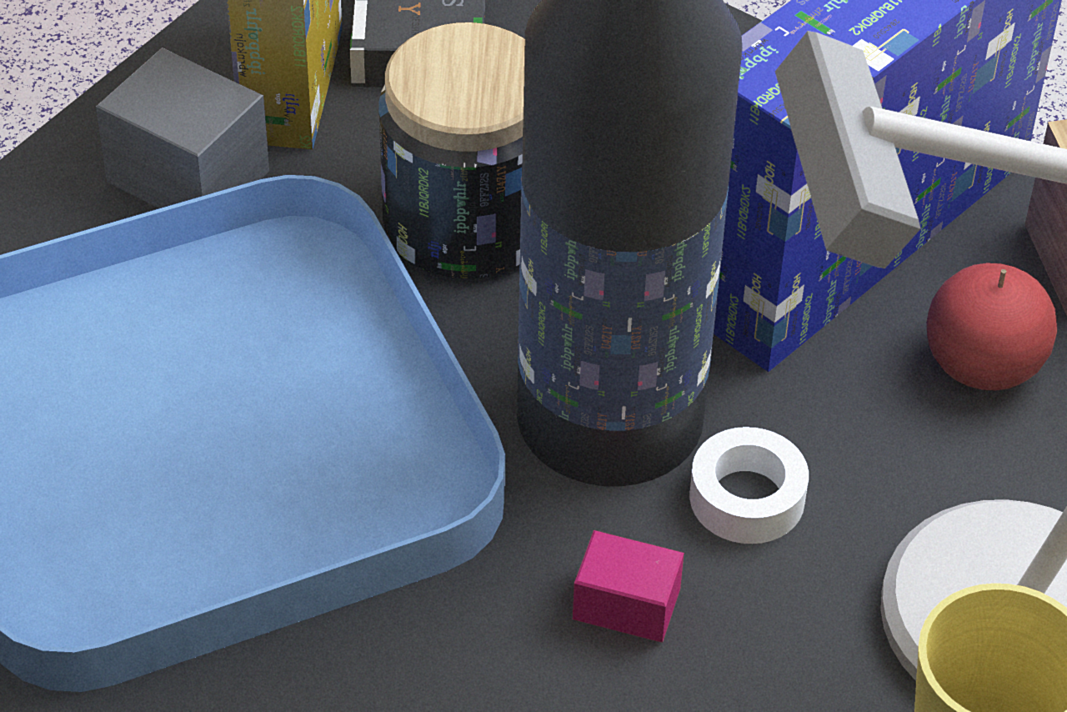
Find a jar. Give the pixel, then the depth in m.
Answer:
(454,149), 1.219 m

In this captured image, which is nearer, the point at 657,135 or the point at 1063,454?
the point at 657,135

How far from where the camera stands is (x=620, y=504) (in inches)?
47.02

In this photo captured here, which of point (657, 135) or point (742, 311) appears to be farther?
point (742, 311)

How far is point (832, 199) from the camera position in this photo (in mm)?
894

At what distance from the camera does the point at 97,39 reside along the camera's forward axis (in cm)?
244.3

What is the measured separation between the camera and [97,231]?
1.263 metres

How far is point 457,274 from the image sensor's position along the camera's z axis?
1277 millimetres

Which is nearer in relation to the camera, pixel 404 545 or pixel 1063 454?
pixel 404 545

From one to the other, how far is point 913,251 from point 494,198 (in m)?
0.217

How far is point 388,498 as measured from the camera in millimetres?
1191

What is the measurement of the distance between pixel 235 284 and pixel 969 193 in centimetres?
36.9

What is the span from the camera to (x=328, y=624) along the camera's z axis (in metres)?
1.147

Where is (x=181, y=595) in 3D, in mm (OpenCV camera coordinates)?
(-155, 105, 1152)

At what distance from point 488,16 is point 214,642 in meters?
0.433

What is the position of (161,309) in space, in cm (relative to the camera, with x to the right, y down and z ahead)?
(-18.0, -2.2, 126.5)

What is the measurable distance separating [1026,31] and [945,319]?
151 mm

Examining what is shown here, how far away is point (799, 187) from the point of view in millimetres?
1161
